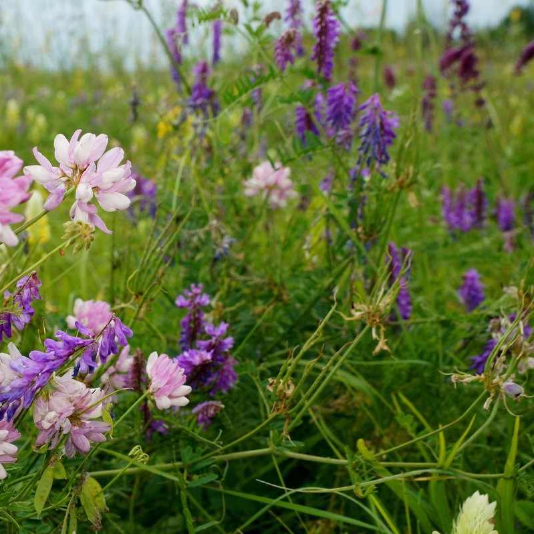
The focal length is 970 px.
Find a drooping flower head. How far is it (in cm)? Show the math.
Location: (375, 132)
Edges: (377, 93), (379, 171)
Size in the image = √((379 - 377)² + (171 - 93)²) = 78 px
Physical size ≈ 4.6 cm
Distance from the camera = focal length · physical size / size in the image = 970 · 4.6 / 78 = 57.2 cm
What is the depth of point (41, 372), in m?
0.36
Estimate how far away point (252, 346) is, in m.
0.60
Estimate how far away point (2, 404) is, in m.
0.37
